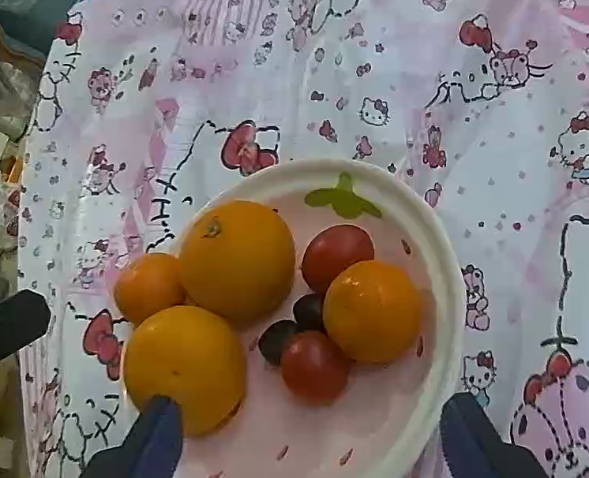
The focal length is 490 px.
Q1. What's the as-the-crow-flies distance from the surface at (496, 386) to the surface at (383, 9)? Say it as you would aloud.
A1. Twenty-four centimetres

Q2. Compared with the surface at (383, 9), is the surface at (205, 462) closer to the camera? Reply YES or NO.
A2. YES

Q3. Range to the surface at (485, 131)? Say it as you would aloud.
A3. Twenty-three centimetres

